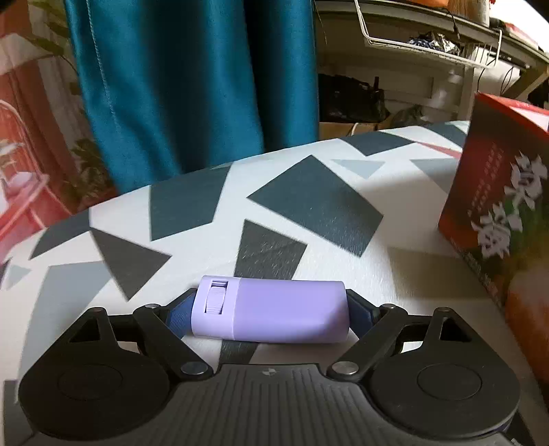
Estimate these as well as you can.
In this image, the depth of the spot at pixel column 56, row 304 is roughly 17 centimeters.
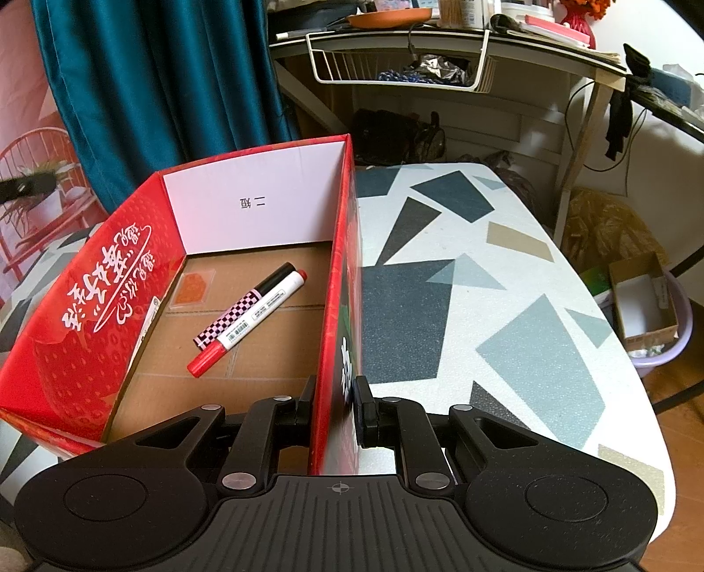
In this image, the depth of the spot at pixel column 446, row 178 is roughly 47 centimeters.
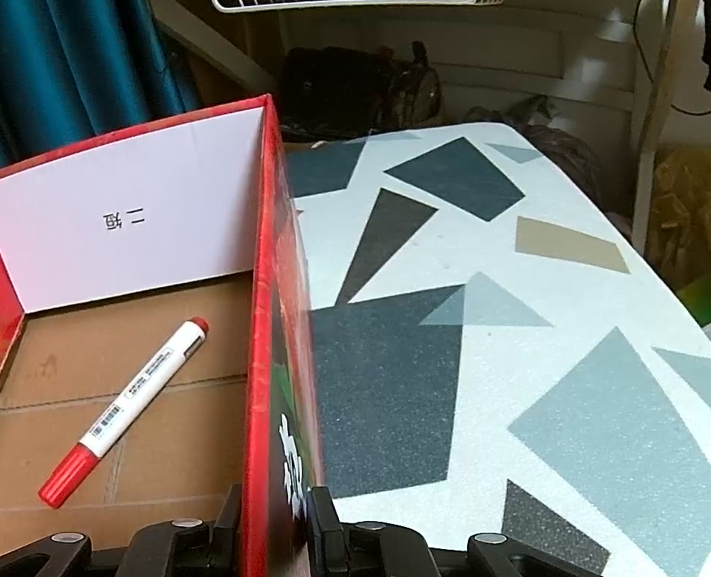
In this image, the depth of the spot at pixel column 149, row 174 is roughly 32 centimeters.
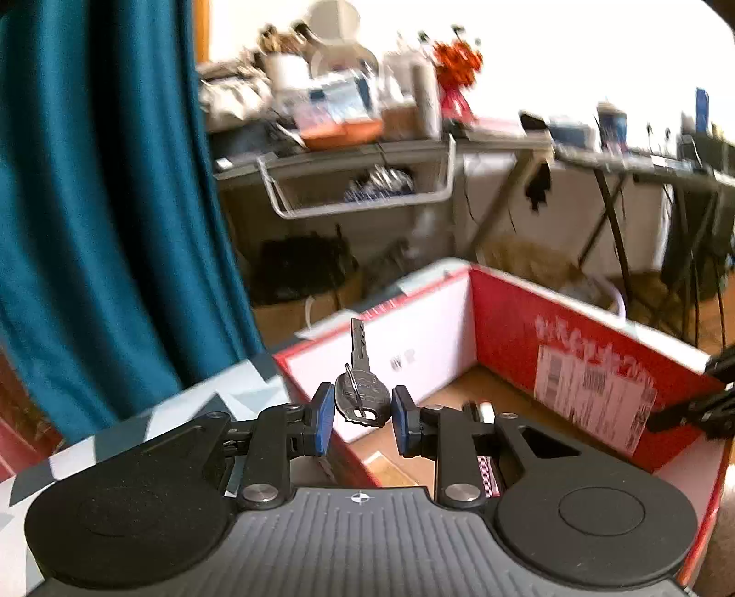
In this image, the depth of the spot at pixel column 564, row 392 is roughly 28 centimeters.
